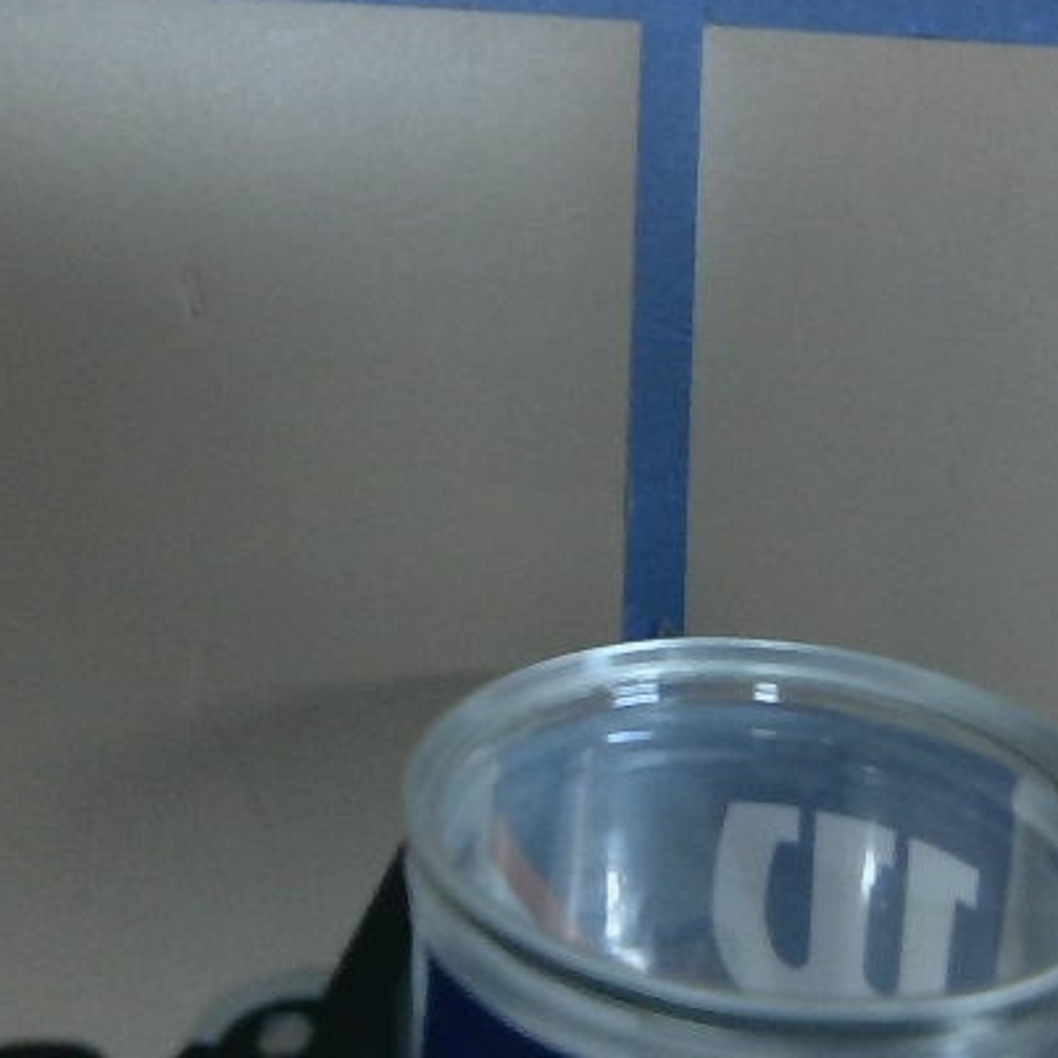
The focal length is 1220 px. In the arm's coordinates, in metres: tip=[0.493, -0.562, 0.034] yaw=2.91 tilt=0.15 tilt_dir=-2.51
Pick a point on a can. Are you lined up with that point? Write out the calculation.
Can: pixel (693, 846)
Going straight down, the gripper lands at: (745, 867)
Offset right in the picture ~ -0.005 m
Offset up in the picture ~ 0.000 m
Picture right, in the arm's axes = (cos(yaw), sin(yaw)) = (cos(2.91), sin(2.91)) = (-0.973, 0.230)
Picture up, in the arm's axes = (-sin(yaw), cos(yaw)) = (-0.230, -0.973)
Move = offset right * picture right + offset up * picture up = -0.005 * (-0.973, 0.230) + 0.000 * (-0.230, -0.973) = (0.005, -0.001) m
Goal = tip + move = (0.493, -0.562) + (0.005, -0.001) = (0.498, -0.563) m
Length of the move = sqrt(0.005**2 + (-0.001)**2) = 0.005 m
Lined up (within 0.02 m)? 0.005 < 0.02, so yes
